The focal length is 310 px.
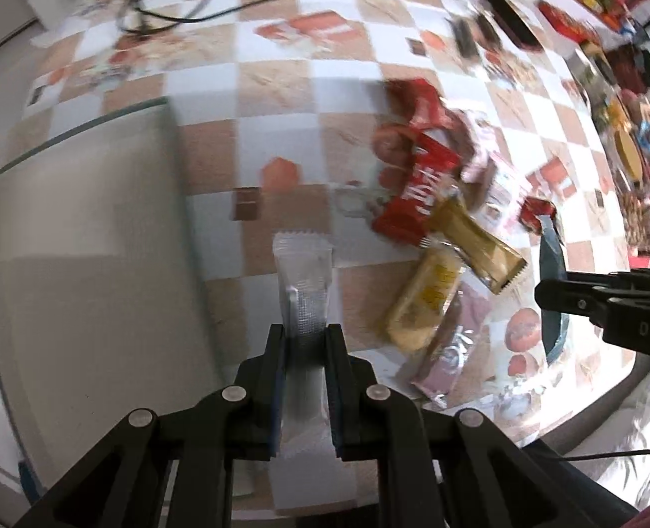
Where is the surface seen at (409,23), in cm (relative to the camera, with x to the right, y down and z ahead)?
(10.1, -26.8, 25.8)

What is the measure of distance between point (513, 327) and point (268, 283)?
217 mm

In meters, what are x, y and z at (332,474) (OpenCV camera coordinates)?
(0.008, 0.164, 0.199)

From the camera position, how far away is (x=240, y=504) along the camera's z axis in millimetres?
183

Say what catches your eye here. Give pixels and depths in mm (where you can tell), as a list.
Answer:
- gold wrapper (479, 249): 223 mm
- bench (231, 82): 220 mm
- clear packet (302, 289)
- red packet (419, 197): 214 mm
- yellow bar (426, 304): 214 mm
- pink wrapper (444, 356): 223 mm

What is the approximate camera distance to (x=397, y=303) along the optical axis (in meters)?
0.22

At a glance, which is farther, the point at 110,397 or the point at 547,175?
the point at 547,175

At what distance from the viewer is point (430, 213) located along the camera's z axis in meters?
0.22

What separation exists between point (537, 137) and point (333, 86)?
0.24 m

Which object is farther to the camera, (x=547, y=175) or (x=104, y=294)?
(x=547, y=175)

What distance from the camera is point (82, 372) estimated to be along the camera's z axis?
0.17 metres

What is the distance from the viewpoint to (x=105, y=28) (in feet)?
0.67

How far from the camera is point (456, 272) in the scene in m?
0.22

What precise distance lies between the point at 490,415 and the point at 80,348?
1.144ft

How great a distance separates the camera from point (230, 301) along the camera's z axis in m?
0.20

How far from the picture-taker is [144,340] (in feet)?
0.61

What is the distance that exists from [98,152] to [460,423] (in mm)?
290

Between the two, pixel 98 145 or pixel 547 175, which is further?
pixel 547 175
